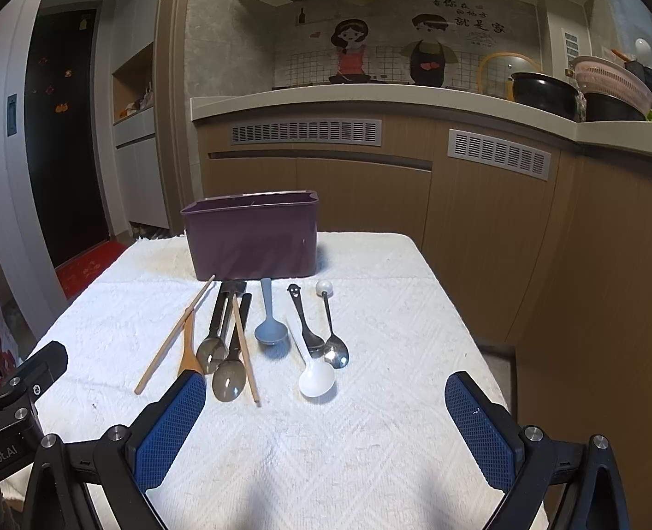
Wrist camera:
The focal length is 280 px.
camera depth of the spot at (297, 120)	84.7 centimetres.
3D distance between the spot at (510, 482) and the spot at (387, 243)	47.4 centimetres.
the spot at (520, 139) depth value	57.1 centimetres.
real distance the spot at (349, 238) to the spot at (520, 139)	55.6 centimetres.
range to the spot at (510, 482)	4.6 centimetres.
